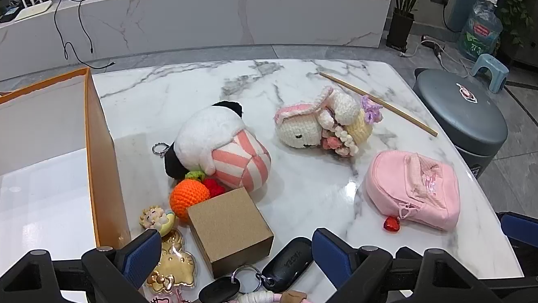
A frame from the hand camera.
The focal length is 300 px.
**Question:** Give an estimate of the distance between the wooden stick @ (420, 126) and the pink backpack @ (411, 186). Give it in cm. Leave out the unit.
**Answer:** 18.2

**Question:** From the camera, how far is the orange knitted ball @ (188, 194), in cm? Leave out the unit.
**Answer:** 28.4

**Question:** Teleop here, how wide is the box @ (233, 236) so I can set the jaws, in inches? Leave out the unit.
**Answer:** 2.4

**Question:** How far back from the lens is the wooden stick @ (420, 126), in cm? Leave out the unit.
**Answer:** 41.9

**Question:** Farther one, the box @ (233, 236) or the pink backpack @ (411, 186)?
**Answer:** pink backpack

